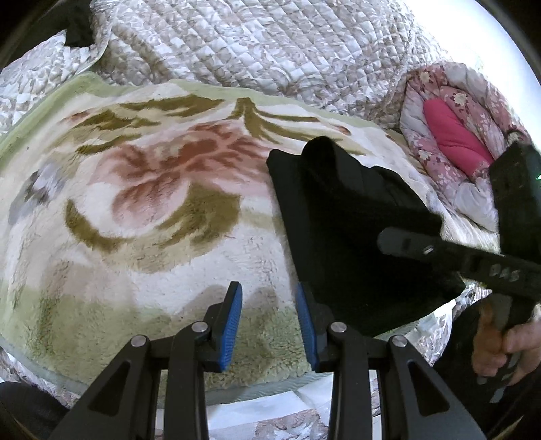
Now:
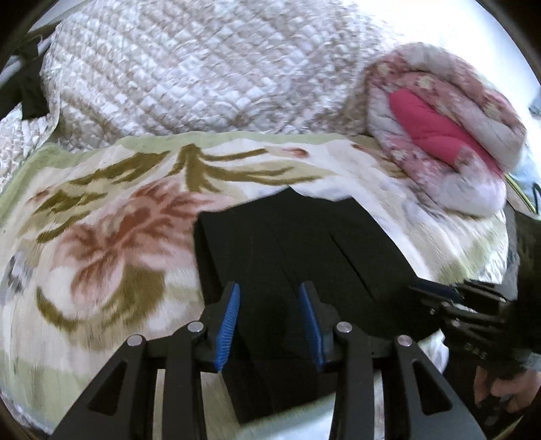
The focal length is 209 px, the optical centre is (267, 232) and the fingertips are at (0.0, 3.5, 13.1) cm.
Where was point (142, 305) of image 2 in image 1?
[215, 226]
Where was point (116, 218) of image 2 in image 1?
[172, 145]
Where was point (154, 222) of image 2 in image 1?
[222, 153]
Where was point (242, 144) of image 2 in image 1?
[294, 109]
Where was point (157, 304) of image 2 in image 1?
[231, 226]
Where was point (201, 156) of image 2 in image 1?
[255, 110]
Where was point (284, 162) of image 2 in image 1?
[334, 134]
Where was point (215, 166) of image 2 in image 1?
[270, 122]
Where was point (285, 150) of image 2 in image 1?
[331, 124]
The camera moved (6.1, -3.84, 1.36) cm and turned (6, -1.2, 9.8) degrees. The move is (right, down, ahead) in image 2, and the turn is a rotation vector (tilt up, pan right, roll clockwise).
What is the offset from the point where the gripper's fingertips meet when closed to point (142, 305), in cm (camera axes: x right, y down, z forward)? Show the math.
In image 1: (215, 226)
Lens distortion: too large to triangulate
Depth: about 12.9 cm
Right of the camera: about -9.3 cm
Down from the camera: about 5.5 cm
Offset = (right, down, depth) - fingertips = (-9.3, 5.5, 12.9) - (0.0, 3.5, 13.1) = (-9.3, 2.0, -0.2) cm
Would closing now pinch that exact spot? no
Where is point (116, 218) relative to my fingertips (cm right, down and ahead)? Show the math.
In image 1: (172, 145)
Lens distortion: too large to triangulate
Depth: about 18.9 cm
Right of the camera: about -16.9 cm
Down from the camera: about -1.6 cm
Offset = (right, down, depth) - fingertips = (-16.9, -1.6, 18.9) - (0.0, 3.5, 13.1) = (-16.9, -5.1, 5.8) cm
Would closing now pinch that exact spot? no
